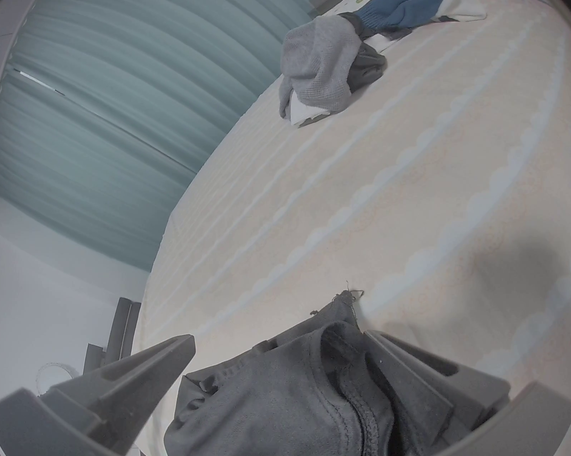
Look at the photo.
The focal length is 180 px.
distance from the spot at (357,145) to the spot at (181,218)? Measure in mm. A rough figure will do. Format: JSON
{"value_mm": 872}

Tell me the distance from the viewpoint to the spot at (404,230). Measure in mm. A rough figure will do. Format: JSON
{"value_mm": 123}

What's the z-distance of the spot at (134,293) from the camera? Measure in mm. A rough figure will do. Format: JSON
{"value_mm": 1746}

Depth of the spot at (235,92) from the viewer? Measure in mm. A rough figure will do. Format: JSON
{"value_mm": 1148}

Range to the spot at (357,145)? Measure in mm. A rough figure will do. Format: JSON
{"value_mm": 195}

At what distance from the camera does the spot at (224,152) appear? Measure in mm. A rough figure will do. Format: JSON
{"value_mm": 789}

